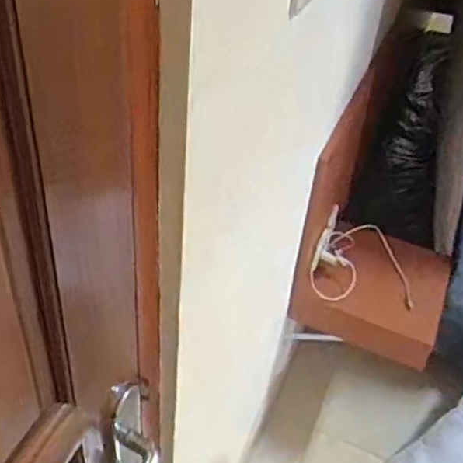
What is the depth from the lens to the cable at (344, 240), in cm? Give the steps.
Edges: (309, 280), (408, 280)
Real span parallel to the image plane ≈ 24.0 cm
Span in the image = 408 - 309 = 99 px
Focal length ≈ 600 px
Distance = focal length × real span / span in the image = 600 × 24.0 / 99 = 145.5 cm
